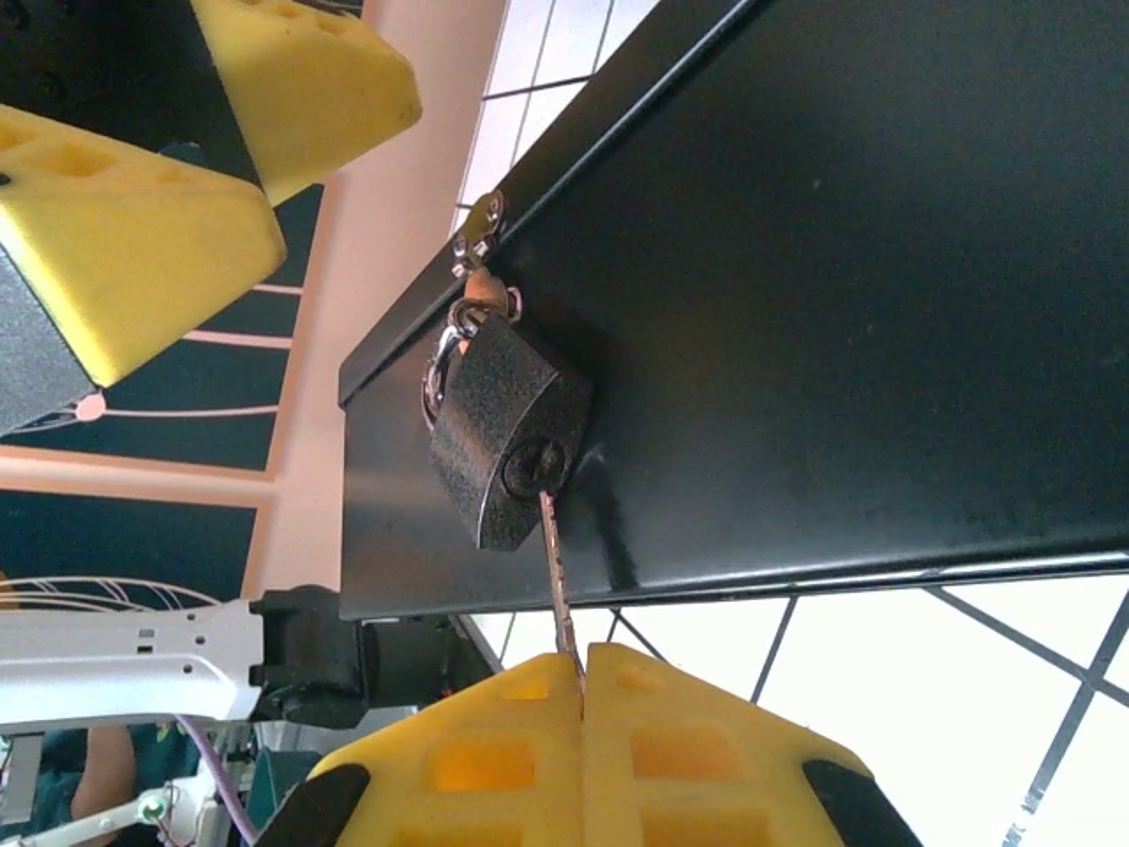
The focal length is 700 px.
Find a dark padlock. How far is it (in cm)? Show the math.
Pixel: (515, 406)
Opposite edges: (458, 511), (552, 353)
Apparent size = sqrt((552 - 458)^2 + (511 - 353)^2) = 184 px
Actual size: about 3.1 cm
Distance from the camera = focal length * actual size / apparent size = 700 * 3.1 / 184 = 11.8 cm
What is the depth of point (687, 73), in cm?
9.9
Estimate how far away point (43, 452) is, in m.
0.648
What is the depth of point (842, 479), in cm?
7.2
